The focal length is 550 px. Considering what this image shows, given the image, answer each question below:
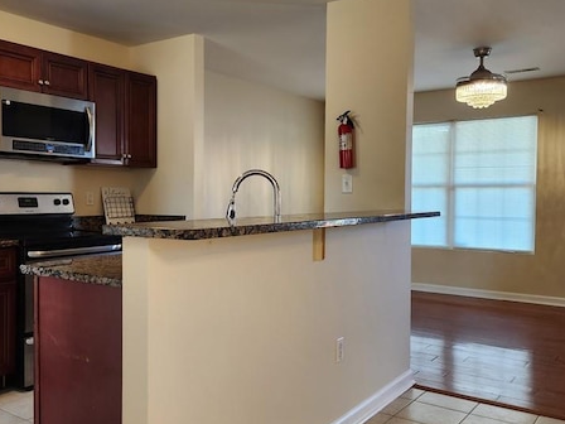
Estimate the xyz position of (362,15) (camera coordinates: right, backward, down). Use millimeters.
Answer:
(482, -3393, -1194)

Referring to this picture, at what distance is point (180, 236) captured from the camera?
1491mm

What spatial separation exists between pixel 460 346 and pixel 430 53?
7.97 feet

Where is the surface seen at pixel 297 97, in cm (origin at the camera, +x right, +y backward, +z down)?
(17, -686, -142)

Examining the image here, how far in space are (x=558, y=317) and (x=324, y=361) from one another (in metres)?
3.75

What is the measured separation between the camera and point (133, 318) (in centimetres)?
158

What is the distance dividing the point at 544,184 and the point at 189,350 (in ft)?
17.2

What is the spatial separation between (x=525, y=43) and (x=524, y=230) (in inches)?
89.2

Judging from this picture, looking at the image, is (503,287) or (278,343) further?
(503,287)

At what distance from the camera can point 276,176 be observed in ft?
21.5

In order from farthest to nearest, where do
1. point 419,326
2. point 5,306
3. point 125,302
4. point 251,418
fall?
point 419,326, point 5,306, point 251,418, point 125,302

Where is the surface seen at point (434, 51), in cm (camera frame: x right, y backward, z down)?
(126, -472, -135)

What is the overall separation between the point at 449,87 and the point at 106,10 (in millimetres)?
4139

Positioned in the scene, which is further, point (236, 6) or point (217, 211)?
point (217, 211)

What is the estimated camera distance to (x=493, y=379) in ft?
11.5

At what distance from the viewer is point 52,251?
10.4 feet

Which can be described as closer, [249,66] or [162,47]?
[162,47]

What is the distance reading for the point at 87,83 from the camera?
378 centimetres

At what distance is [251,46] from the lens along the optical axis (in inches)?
176

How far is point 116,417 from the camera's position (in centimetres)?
175

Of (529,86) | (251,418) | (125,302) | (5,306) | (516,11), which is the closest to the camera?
(125,302)

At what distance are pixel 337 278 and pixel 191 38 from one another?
2.44m

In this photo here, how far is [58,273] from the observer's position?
5.95 feet
